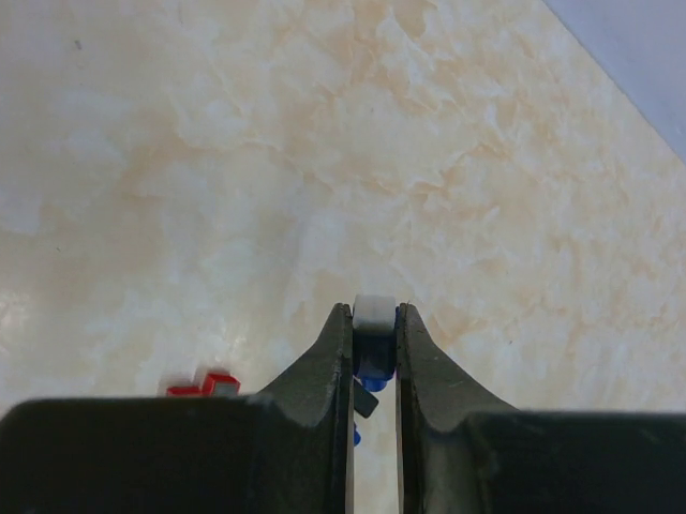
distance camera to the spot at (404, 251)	0.276 m.
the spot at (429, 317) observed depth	0.290 m.
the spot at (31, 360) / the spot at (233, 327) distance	0.078 m.
